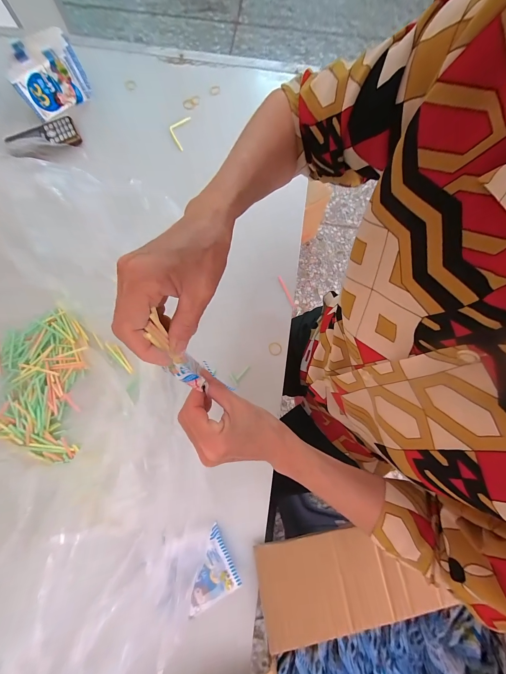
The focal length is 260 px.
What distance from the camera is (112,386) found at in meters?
0.378

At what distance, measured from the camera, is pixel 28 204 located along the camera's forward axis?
36.5 centimetres

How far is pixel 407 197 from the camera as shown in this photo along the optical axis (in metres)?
0.203

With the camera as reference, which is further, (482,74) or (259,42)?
(259,42)

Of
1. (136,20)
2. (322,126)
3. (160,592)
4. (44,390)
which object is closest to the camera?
(322,126)

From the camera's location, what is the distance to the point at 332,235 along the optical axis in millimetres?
1261

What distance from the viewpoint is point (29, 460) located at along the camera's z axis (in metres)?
0.344

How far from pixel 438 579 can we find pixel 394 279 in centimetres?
28.3

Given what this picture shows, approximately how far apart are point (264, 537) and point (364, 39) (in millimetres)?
2729

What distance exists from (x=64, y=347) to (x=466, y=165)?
51.8cm

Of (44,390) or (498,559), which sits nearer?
(498,559)

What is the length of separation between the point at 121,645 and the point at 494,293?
46.7cm

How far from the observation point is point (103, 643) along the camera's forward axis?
248 mm

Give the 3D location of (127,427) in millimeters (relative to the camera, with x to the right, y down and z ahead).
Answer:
(-166, 125, 342)

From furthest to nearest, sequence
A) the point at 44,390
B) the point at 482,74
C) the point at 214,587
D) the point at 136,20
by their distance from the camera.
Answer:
the point at 136,20 → the point at 44,390 → the point at 214,587 → the point at 482,74

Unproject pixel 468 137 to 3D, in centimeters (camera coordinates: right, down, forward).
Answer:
(14.1, -12.8, 16.9)

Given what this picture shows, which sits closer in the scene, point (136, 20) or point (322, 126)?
point (322, 126)

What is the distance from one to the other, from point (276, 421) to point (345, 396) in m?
0.099

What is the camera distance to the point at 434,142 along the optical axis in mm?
181

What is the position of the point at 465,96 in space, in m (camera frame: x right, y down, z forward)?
(0.133, -0.148, 0.163)

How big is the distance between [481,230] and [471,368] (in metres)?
0.098

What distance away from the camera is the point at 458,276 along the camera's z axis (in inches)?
7.50

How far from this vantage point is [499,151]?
6.28 inches
